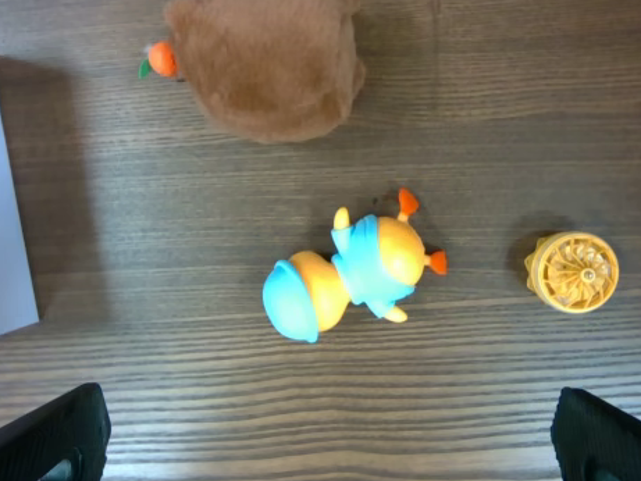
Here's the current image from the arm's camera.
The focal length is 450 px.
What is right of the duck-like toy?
A small round object with a ridged top is to the right of the duck-like toy.
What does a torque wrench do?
It tightens a bolt or nut to a set torque.
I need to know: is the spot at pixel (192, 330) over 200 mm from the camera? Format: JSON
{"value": true}
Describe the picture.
A brown plush, a yellow and blue duck-like figure and a round yellow object lie on a wood-grain surface, with black gripper fingers at the bottom corners.
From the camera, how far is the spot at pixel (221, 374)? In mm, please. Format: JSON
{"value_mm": 316}
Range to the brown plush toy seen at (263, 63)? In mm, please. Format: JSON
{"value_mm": 217}
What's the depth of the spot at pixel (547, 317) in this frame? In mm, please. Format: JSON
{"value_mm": 299}
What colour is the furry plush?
The furry plush is brown.
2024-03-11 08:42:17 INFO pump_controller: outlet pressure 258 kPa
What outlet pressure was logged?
258 kPa
